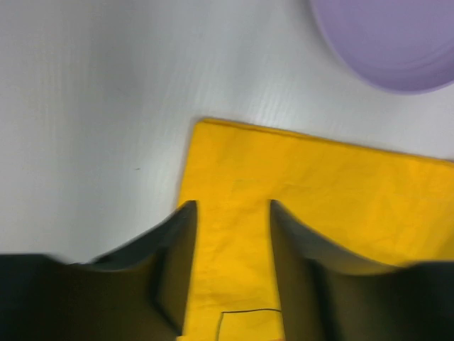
1. Is the purple plate @ (x=396, y=42) less than 8 centimeters from the gripper's fingertips? (Y/N)
N
